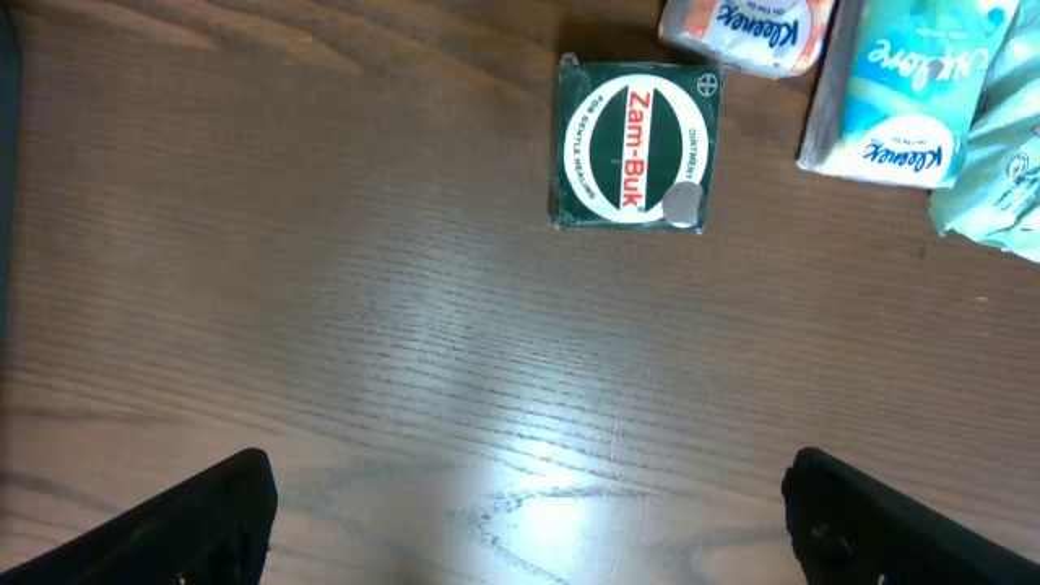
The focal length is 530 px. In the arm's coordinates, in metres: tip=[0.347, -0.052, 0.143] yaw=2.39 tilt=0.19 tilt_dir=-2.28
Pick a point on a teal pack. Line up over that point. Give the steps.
Teal pack: pixel (987, 210)
Spot straight below the gripper: (525, 281)
Gap right in the picture ≈ 0.177 m
Gap up in the picture ≈ 0.038 m
Picture right, in the arm's axes = (cos(yaw), sin(yaw)) = (cos(2.39), sin(2.39)) = (-0.731, 0.683)
Picture up, in the arm's axes = (-sin(yaw), cos(yaw)) = (-0.683, -0.731)
Move = gap right · picture right + gap up · picture up = 0.177 · (-0.731, 0.683) + 0.038 · (-0.683, -0.731) = (-0.155, 0.093) m
Target = tip + move = (0.347, -0.052) + (-0.155, 0.093) = (0.192, 0.041) m
Distance to move = √((-0.155)² + 0.093²) = 0.181 m
Lined up already (within 0.02 m)? 0.181 ≥ 0.02, so no
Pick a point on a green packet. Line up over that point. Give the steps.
Green packet: pixel (637, 116)
Spot straight below the gripper: (525, 281)
Gap right in the picture ≈ 0.042 m
Gap up in the picture ≈ 0.071 m
Picture right, in the arm's axes = (cos(yaw), sin(yaw)) = (cos(2.39), sin(2.39)) = (-0.731, 0.683)
Picture up, in the arm's axes = (-sin(yaw), cos(yaw)) = (-0.683, -0.731)
Move = gap right · picture right + gap up · picture up = 0.042 · (-0.731, 0.683) + 0.071 · (-0.683, -0.731) = (-0.079, -0.023) m
Target = tip + move = (0.347, -0.052) + (-0.079, -0.023) = (0.268, -0.075) m
Distance to move = √((-0.079)² + (-0.023)²) = 0.082 m
Lined up already (within 0.02 m)? 0.082 ≥ 0.02, so no
